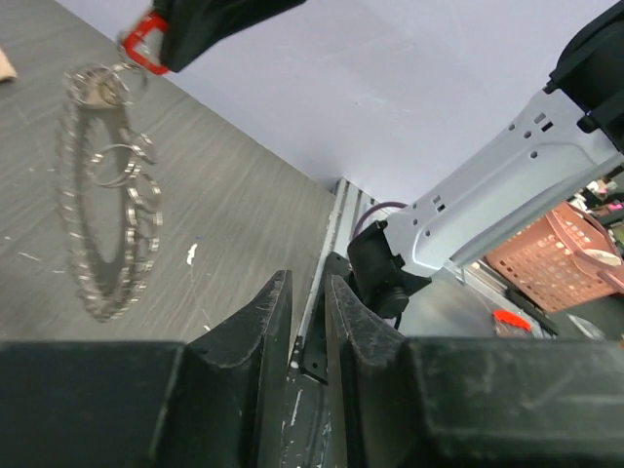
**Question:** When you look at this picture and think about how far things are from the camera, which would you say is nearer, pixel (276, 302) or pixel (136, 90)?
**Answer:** pixel (276, 302)

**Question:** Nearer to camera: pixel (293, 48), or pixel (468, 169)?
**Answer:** pixel (468, 169)

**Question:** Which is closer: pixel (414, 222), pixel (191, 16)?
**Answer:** pixel (191, 16)

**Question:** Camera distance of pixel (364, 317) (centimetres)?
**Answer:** 10

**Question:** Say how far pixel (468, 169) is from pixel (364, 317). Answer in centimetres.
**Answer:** 29

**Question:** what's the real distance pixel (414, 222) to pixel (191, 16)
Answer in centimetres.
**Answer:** 28

